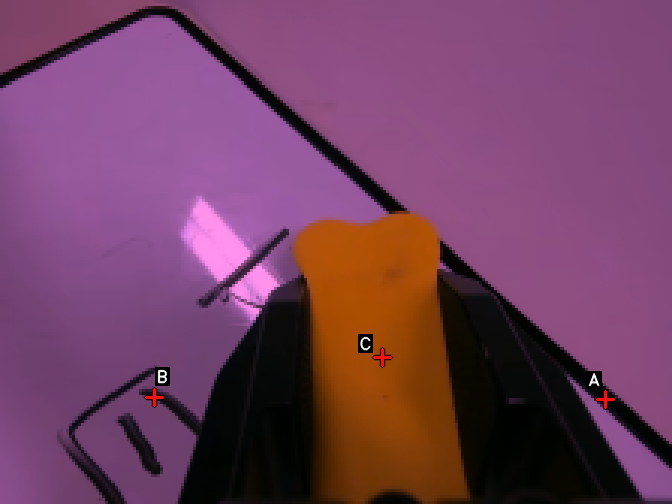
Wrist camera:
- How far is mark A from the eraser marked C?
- 6.0 centimetres
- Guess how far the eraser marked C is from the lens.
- 8.6 centimetres
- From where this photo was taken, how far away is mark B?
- 10.5 centimetres
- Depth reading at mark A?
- 10.0 centimetres
